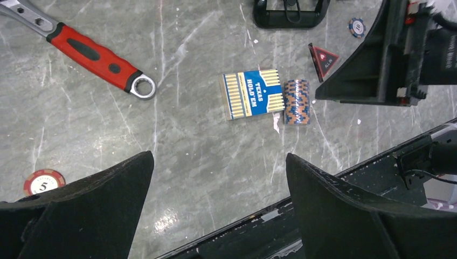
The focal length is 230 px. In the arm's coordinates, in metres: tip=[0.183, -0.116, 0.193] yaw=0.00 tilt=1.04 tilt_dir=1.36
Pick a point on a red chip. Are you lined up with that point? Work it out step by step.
Red chip: at (44, 180)
Where the gripper would land if it went straight down: (178, 157)
Error right in the image ≈ -0.154 m
Error up in the image ≈ -0.029 m
Image right, in the arm's axes = (cos(yaw), sin(yaw)) = (cos(0.00), sin(0.00)) = (1.000, 0.000)
Image up, in the arm's axes = (-sin(yaw), cos(yaw)) = (0.000, 1.000)
Move = error right × image right + error up × image up = -0.154 × (1.000, 0.000) + (-0.029) × (0.000, 1.000) = (-0.154, -0.029) m
New position = tip + move = (0.183, -0.116) + (-0.154, -0.029) = (0.029, -0.145) m
Distance to move = √((-0.154)² + (-0.029)²) = 0.157 m
Lined up (within 0.02 m)? 0.157 ≥ 0.02, so no
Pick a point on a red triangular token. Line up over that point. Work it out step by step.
Red triangular token: at (324, 58)
Where the gripper would land if it went straight down: (178, 157)
Error right in the image ≈ 0.244 m
Error up in the image ≈ 0.176 m
Image right, in the arm's axes = (cos(yaw), sin(yaw)) = (cos(0.00), sin(0.00)) = (1.000, 0.000)
Image up, in the arm's axes = (-sin(yaw), cos(yaw)) = (0.000, 1.000)
Move = error right × image right + error up × image up = 0.244 × (1.000, 0.000) + 0.176 × (0.000, 1.000) = (0.244, 0.176) m
New position = tip + move = (0.183, -0.116) + (0.244, 0.176) = (0.427, 0.060) m
Distance to move = √(0.244² + 0.176²) = 0.301 m
Lined up before moving (within 0.02 m)? 0.301 ≥ 0.02, so no
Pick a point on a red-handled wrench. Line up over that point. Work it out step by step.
Red-handled wrench: at (92, 56)
Where the gripper would land if it went straight down: (178, 157)
Error right in the image ≈ -0.110 m
Error up in the image ≈ 0.121 m
Image right, in the arm's axes = (cos(yaw), sin(yaw)) = (cos(0.00), sin(0.00)) = (1.000, 0.000)
Image up, in the arm's axes = (-sin(yaw), cos(yaw)) = (0.000, 1.000)
Move = error right × image right + error up × image up = -0.110 × (1.000, 0.000) + 0.121 × (0.000, 1.000) = (-0.110, 0.121) m
New position = tip + move = (0.183, -0.116) + (-0.110, 0.121) = (0.073, 0.005) m
Distance to move = √((-0.110)² + 0.121²) = 0.164 m
Lined up before moving (within 0.02 m)? 0.164 ≥ 0.02, so no
